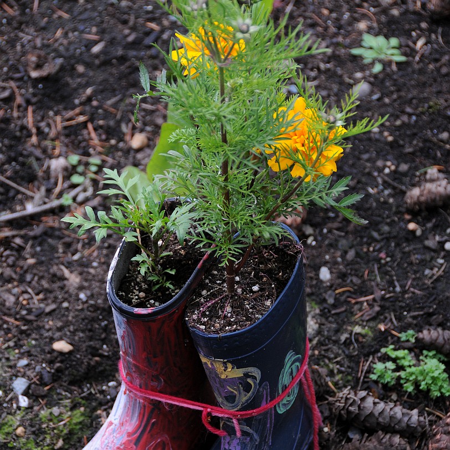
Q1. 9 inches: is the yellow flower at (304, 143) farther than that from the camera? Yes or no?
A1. Yes.

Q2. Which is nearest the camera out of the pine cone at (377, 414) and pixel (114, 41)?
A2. pine cone at (377, 414)

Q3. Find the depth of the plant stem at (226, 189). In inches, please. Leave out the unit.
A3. 23.3

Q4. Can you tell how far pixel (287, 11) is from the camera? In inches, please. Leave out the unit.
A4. 45.5

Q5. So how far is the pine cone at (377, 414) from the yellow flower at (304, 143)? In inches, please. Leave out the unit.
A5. 14.7

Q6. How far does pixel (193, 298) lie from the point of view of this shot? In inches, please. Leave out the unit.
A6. 26.8

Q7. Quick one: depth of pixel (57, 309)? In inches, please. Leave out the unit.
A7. 37.2

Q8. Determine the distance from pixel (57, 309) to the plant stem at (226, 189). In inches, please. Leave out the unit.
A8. 16.8

